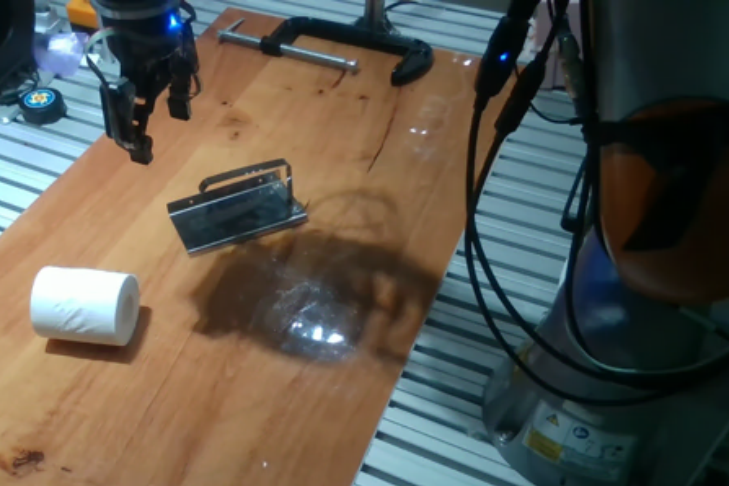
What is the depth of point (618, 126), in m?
0.490
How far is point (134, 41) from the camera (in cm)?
71.2
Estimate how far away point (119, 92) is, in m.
0.725
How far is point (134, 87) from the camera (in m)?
0.745
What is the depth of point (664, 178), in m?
0.478
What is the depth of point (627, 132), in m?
0.486
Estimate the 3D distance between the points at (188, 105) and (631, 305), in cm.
51.6
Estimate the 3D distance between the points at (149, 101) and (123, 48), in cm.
6.1
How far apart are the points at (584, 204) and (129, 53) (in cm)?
43.6
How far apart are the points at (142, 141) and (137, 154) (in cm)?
1.6
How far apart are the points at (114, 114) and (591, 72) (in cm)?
43.7
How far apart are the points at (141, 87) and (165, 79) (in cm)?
4.5
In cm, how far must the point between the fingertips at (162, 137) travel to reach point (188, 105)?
4.9
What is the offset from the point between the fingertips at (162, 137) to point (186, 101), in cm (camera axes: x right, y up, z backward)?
2.7, 4.1, -0.4
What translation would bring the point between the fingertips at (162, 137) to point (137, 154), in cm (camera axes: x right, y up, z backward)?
-2.0, -2.7, 4.8
